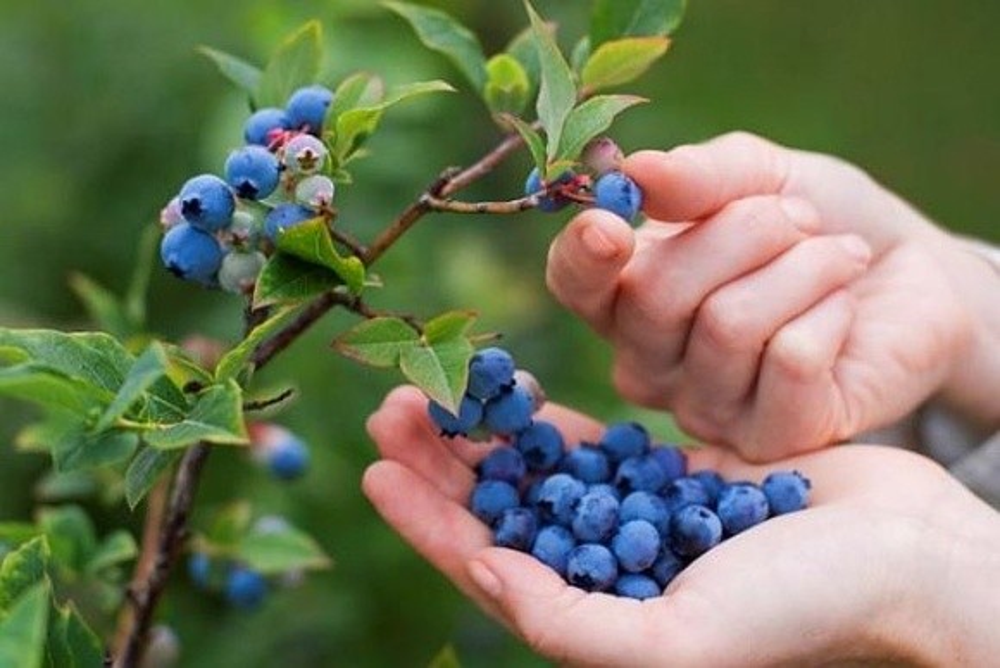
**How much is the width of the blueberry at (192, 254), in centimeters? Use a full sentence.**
To grasp the blueberry at (192, 254), the gripper must open about 1.6 cm.

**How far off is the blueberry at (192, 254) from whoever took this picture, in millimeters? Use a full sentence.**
The blueberry at (192, 254) is at a depth of 593 mm.

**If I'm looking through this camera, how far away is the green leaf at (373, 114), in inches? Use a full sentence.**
The z-distance from the camera to the green leaf at (373, 114) is 23.3 in.

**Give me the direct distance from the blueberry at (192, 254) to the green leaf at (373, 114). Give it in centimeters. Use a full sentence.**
The 3D distance between the blueberry at (192, 254) and the green leaf at (373, 114) comes to 5.8 cm.

